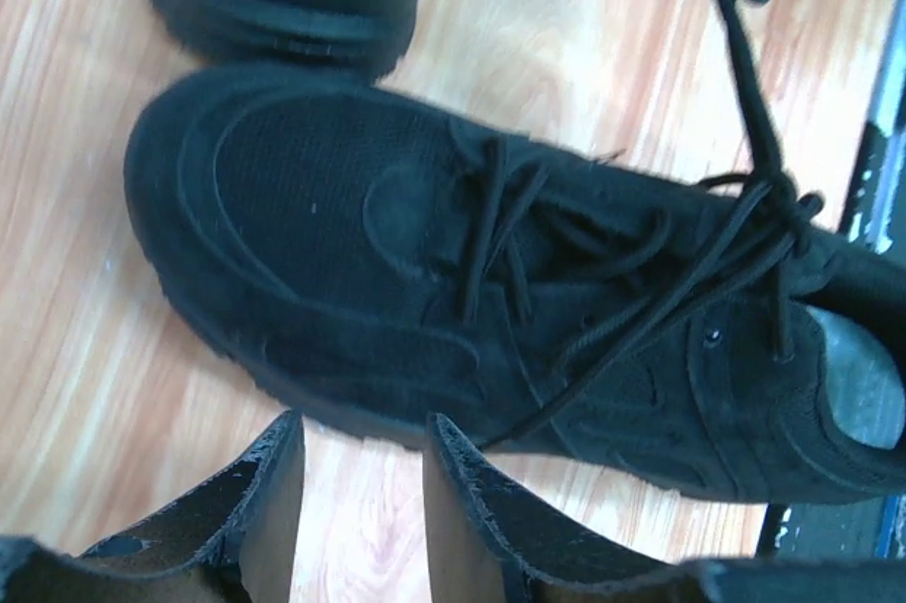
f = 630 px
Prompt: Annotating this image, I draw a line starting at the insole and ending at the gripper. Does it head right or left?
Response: Left

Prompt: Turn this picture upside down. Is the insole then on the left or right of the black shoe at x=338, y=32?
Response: Left

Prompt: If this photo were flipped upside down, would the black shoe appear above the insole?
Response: No

